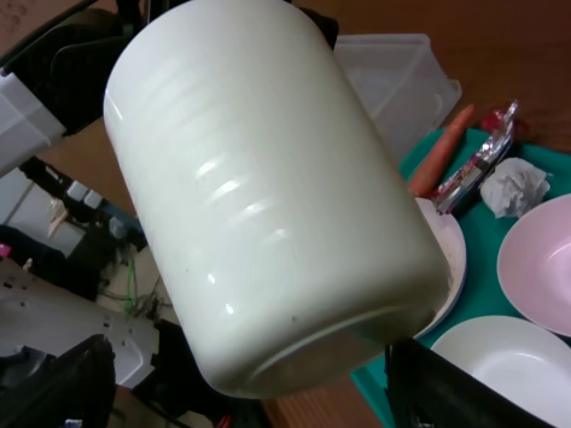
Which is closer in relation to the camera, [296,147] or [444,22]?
[296,147]

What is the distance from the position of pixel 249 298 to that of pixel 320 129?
3.7cm

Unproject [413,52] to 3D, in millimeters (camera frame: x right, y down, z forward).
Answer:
(171, -218, 542)

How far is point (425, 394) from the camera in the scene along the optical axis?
0.254ft

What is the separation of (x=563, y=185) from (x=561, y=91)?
129mm

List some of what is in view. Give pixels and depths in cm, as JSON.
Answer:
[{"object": "carrot", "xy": [441, 147], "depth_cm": 48.7}]

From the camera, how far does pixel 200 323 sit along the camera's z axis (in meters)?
0.07

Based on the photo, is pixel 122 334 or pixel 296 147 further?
pixel 122 334

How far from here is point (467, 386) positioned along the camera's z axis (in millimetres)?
69

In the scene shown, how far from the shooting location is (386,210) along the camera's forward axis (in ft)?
0.25

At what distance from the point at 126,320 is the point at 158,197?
1.289ft

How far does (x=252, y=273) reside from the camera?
7.1cm

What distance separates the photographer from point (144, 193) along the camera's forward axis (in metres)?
0.09

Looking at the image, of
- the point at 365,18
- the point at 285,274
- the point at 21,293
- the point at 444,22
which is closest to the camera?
the point at 285,274

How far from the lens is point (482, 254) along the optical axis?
0.41 meters

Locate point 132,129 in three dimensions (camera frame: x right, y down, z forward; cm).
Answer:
(-3.7, -2.0, 9.0)

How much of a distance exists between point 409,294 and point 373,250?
1.1 cm

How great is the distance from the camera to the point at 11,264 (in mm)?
361
